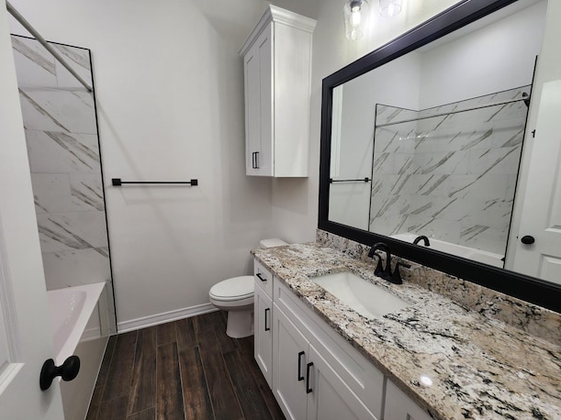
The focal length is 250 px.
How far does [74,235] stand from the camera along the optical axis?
188 centimetres

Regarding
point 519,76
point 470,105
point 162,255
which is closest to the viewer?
point 519,76

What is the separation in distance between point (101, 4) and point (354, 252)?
247 centimetres

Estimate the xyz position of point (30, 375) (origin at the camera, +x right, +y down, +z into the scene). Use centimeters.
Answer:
(-51, 34, 51)

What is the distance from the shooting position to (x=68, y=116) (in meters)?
1.78

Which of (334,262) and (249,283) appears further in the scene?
(249,283)

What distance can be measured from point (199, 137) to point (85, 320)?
1.55 metres

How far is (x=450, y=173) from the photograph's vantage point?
1.15 metres

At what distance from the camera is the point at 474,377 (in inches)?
24.8

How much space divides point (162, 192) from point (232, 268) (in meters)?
0.99

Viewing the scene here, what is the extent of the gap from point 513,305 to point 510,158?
1.73 feet

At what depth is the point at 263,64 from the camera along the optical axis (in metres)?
1.76

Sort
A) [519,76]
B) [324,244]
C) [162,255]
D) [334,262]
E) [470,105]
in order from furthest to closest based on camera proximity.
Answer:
[162,255]
[324,244]
[334,262]
[470,105]
[519,76]

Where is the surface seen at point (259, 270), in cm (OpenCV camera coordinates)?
(-13, 38, 157)

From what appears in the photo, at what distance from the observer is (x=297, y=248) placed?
1.72m

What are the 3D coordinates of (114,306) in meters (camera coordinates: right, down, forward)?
(-1.38, 0.80, 2.07)

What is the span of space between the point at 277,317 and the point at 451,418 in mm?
906

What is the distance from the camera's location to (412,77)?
1.24m

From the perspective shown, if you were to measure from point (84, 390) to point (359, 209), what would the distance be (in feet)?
6.12

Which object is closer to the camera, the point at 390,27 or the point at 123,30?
the point at 390,27

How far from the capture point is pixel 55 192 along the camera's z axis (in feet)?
5.92

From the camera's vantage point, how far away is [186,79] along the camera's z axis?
210 cm

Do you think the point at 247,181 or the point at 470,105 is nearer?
the point at 470,105
